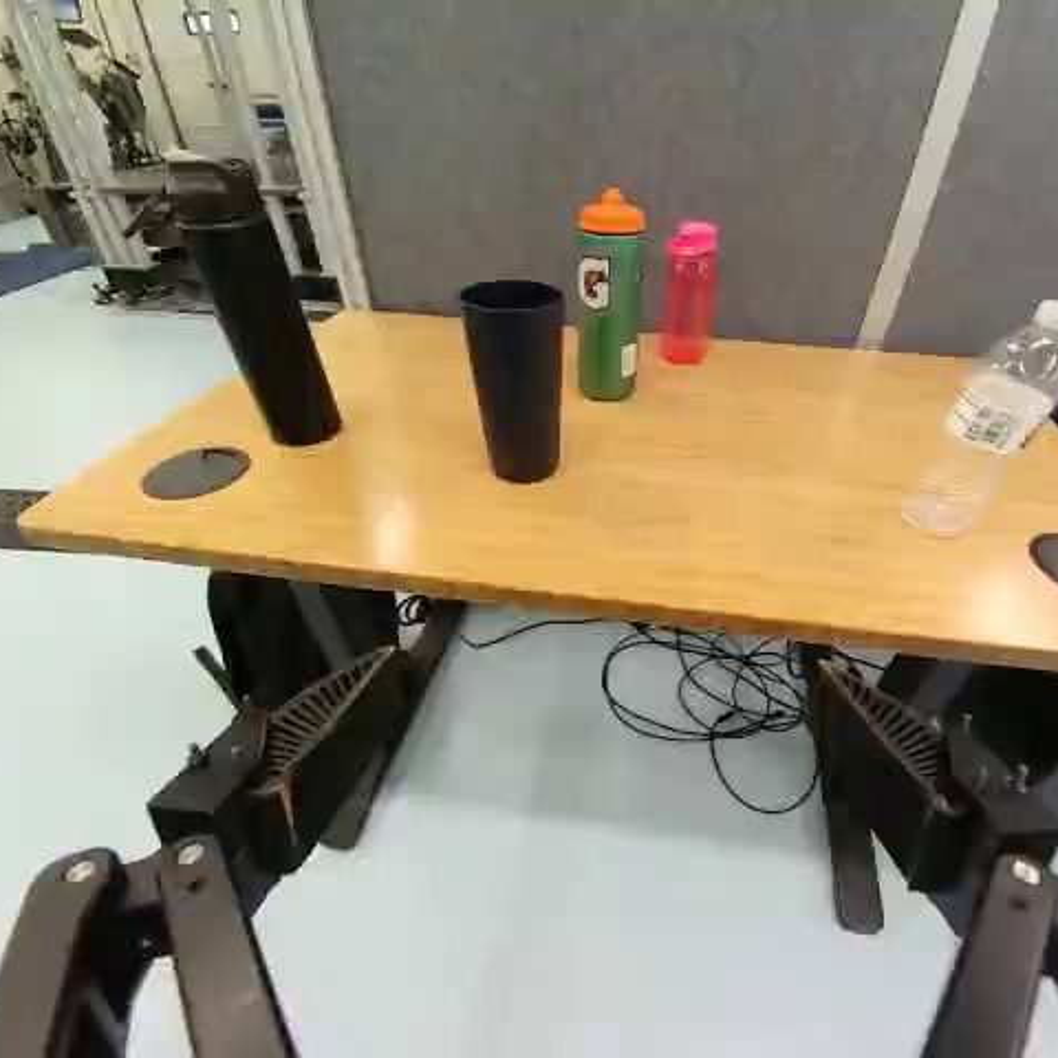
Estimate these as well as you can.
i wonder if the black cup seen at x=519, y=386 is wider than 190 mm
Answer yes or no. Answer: No
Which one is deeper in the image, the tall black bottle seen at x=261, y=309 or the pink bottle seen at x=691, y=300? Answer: The pink bottle is further away.
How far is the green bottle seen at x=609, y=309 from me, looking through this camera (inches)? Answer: The green bottle seen at x=609, y=309 sits about 23.6 in away.
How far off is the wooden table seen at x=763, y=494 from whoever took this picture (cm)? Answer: Approximately 53.0 cm.
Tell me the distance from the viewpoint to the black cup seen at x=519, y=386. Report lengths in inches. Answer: 18.0 in or so.
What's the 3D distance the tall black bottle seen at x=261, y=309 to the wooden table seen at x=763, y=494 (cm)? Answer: Just about 50.8 cm.
